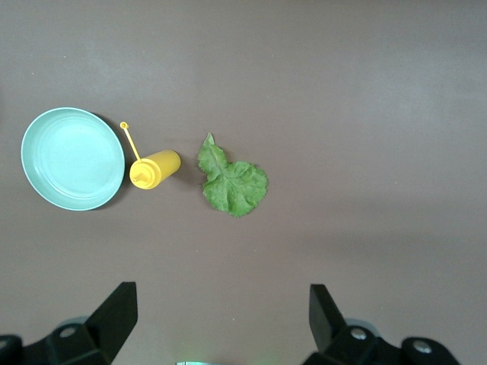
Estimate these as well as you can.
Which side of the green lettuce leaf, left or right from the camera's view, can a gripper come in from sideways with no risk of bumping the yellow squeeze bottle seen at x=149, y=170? Right
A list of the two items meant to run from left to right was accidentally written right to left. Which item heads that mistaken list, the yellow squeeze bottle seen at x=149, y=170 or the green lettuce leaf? The green lettuce leaf
